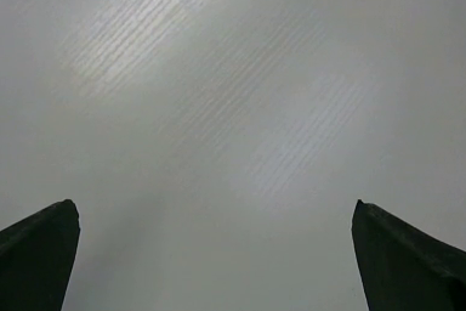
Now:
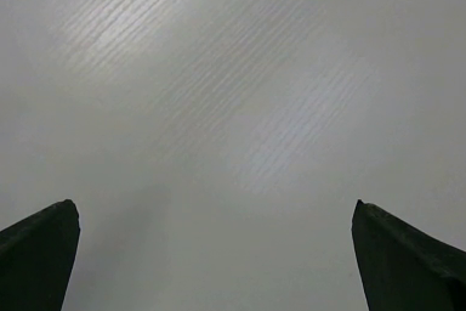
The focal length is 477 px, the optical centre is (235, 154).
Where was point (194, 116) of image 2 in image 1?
[198, 140]
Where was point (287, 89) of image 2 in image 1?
[285, 112]
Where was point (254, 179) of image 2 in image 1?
[256, 199]
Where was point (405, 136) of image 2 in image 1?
[402, 153]
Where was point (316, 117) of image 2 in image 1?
[314, 138]
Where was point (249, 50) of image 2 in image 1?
[248, 77]
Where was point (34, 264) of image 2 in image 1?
on the gripper
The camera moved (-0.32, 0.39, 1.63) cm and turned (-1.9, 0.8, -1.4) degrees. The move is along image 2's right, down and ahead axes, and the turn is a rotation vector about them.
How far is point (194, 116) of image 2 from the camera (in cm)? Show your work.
In image 1: (198, 140)
Lens distortion: small
Corrected for the turn = (198, 140) rotated by (1.9, -0.8, 1.4) degrees = (192, 123)
Shift in y = 123 − 116 = 7 px, too small to triangulate
Estimated depth ≈ 29.7 cm
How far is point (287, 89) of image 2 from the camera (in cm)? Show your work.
In image 1: (285, 112)
Lens distortion: small
Corrected for the turn = (285, 112) rotated by (1.9, -0.8, 1.4) degrees = (280, 97)
Shift in y = 97 − 89 = 8 px, too small to triangulate
Estimated depth ≈ 32.0 cm
